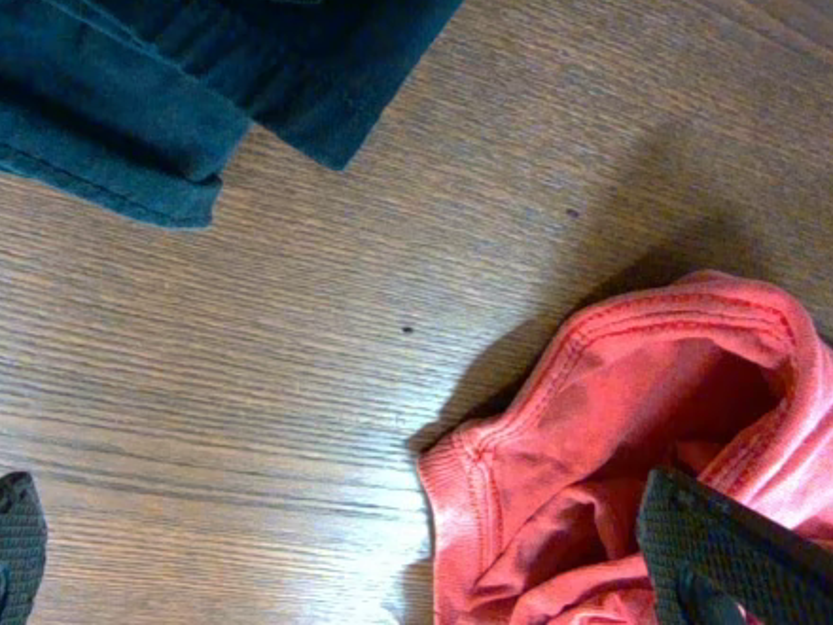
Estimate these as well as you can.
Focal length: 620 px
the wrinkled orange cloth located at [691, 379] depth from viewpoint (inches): 7
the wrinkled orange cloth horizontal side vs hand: right
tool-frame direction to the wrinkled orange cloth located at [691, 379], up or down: down
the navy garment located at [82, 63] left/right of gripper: left
